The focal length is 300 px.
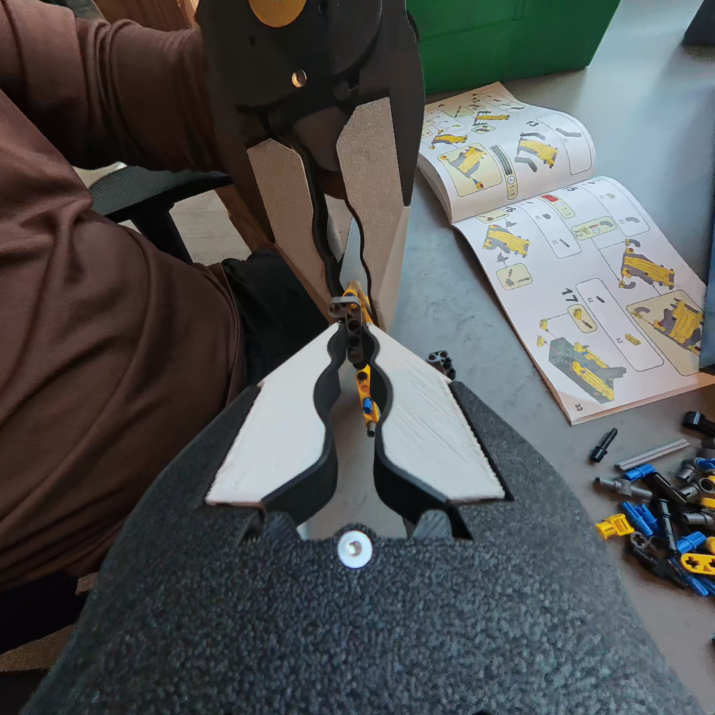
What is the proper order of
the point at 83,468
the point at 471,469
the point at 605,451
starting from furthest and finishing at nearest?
the point at 83,468 > the point at 605,451 > the point at 471,469

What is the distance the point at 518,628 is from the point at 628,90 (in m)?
0.464

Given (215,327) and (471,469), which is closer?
(471,469)

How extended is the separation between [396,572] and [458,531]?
0.018m

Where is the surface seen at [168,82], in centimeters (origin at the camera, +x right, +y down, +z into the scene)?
(-15.8, -23.0, 25.1)

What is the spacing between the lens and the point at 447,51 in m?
0.313

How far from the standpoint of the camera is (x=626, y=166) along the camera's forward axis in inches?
10.12

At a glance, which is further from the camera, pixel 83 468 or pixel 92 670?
pixel 83 468

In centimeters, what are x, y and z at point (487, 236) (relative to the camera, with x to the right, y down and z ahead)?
(10.3, -9.6, 23.7)

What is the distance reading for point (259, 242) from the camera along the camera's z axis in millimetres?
996

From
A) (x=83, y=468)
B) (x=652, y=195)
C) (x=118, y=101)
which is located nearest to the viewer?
(x=83, y=468)

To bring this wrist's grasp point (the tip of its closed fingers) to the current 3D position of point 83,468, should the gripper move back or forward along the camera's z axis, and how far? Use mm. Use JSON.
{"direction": "forward", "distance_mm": 67}

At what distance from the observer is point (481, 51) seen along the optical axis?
312mm

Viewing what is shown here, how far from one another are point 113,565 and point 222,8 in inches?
7.24

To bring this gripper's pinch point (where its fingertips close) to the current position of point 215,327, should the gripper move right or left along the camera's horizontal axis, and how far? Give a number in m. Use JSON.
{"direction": "left", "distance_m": 0.147}

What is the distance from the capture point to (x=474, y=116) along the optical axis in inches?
11.94

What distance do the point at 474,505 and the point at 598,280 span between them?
22.7 centimetres

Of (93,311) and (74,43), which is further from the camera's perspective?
(74,43)

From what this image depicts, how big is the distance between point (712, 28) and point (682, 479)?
0.445 meters

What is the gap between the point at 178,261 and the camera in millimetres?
337

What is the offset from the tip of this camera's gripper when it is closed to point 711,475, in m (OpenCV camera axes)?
(0.185, 0.076, 0.004)

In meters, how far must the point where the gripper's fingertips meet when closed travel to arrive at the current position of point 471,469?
0.096

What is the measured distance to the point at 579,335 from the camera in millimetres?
202

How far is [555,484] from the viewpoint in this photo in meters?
0.067

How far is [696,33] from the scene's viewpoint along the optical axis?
30.1 cm

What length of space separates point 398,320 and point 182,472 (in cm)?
18.8

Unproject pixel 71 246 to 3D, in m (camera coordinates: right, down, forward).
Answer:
(-0.225, -0.087, 0.236)
